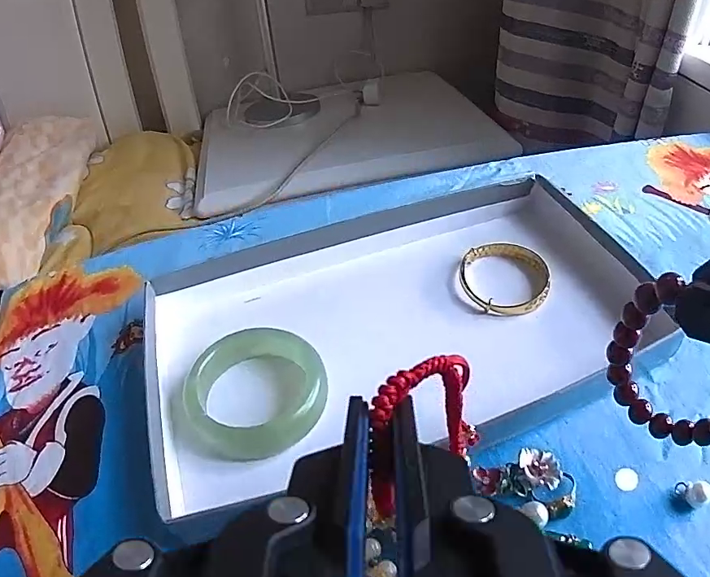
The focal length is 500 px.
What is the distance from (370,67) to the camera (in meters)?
1.017

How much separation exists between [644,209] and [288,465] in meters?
0.341

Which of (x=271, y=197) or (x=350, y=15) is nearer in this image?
(x=271, y=197)

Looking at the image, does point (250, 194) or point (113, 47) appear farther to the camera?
point (113, 47)

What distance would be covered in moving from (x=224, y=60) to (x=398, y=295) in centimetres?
83.8

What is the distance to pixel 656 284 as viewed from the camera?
14.3 centimetres

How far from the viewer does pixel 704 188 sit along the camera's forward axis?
1.262 ft

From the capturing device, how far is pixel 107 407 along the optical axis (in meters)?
0.272

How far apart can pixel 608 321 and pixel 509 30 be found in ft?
2.271

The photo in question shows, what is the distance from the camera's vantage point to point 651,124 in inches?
23.65

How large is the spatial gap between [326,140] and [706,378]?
68.4cm

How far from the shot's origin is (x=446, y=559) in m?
0.070

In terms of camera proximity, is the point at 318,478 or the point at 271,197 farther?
the point at 271,197

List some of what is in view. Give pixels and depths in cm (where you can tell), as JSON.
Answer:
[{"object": "gold bangle", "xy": [503, 277]}, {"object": "white tray", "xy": [384, 276], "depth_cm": 32.8}, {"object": "green jade bangle", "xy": [255, 382]}, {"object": "red braided cord bracelet", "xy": [424, 386]}, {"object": "dark red bead bracelet", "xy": [668, 414]}]

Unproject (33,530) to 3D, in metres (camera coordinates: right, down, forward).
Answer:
(-0.178, 0.131, 0.211)

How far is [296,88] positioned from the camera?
3.328 feet

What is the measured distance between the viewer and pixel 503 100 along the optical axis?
834 mm

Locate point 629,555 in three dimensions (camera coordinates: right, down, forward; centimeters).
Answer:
(4.2, 4.1, 6.1)
